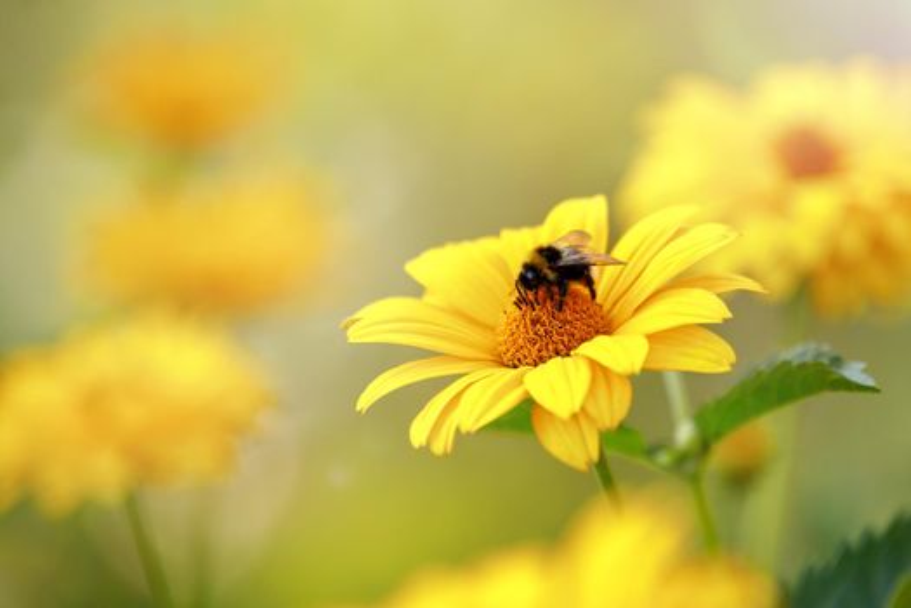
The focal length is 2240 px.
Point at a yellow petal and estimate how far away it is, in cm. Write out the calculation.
Location: (422, 329)
Edge pixels: (347, 320), (495, 341)
Size in the image = √((495 - 347)² + (341 - 320)²) = 149 px
Physical size ≈ 2.4 cm
Distance from the camera = focal length × physical size / size in the image = 2240 × 2.4 / 149 = 36.1 cm
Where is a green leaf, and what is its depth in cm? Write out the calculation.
Location: (783, 388)
Edge pixels: (696, 419), (865, 363)
Size in the image = √((865 - 696)² + (419 - 363)²) = 178 px
Physical size ≈ 2.6 cm
Distance from the camera = focal length × physical size / size in the image = 2240 × 2.6 / 178 = 32.7 cm
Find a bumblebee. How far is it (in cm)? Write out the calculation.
Location: (559, 270)
Edge pixels: (516, 292), (606, 254)
Size in the image = √((606 - 516)² + (292 - 254)²) = 98 px
Physical size ≈ 1.6 cm
Distance from the camera = focal length × physical size / size in the image = 2240 × 1.6 / 98 = 36.6 cm
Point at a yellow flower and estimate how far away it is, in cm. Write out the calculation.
Location: (550, 332)
Edge pixels: (360, 398), (755, 284)
Size in the image = √((755 - 360)² + (398 - 284)²) = 411 px
Physical size ≈ 6.4 cm
Distance from the camera = focal length × physical size / size in the image = 2240 × 6.4 / 411 = 34.9 cm
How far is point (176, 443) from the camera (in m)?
0.472
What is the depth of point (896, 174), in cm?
48.9
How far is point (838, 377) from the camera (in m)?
0.324
